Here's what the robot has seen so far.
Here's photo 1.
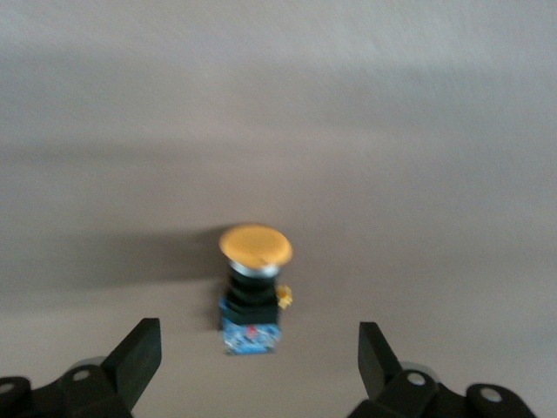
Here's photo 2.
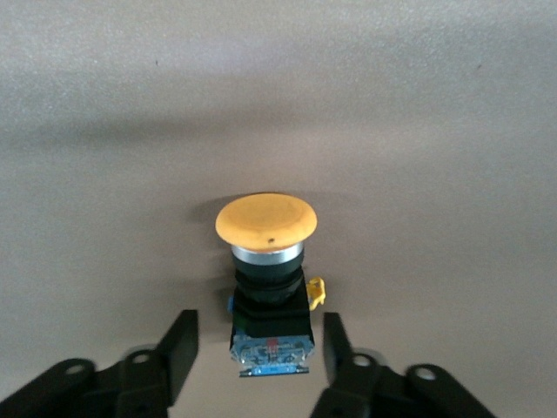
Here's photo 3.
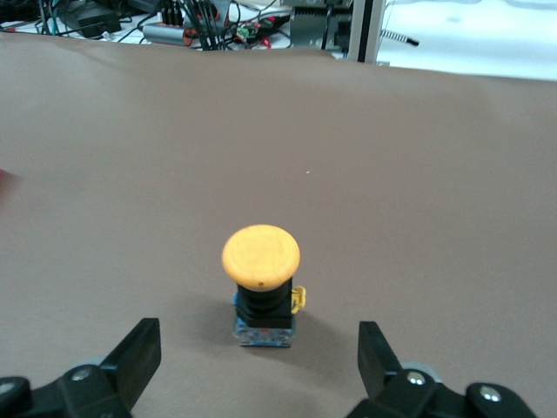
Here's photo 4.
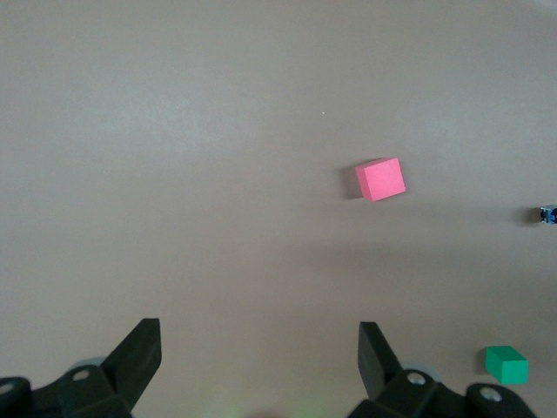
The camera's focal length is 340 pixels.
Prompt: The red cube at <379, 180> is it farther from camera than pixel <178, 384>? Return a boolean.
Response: False

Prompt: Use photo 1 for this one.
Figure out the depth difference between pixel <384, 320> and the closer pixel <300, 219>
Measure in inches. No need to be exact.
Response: 2 inches

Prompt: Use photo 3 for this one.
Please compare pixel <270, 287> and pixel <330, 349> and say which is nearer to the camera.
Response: Pixel <270, 287>

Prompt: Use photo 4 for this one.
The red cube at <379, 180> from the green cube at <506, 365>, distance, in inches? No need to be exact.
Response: 17 inches

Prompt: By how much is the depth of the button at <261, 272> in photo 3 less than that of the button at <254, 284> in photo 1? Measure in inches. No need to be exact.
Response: 1 inch

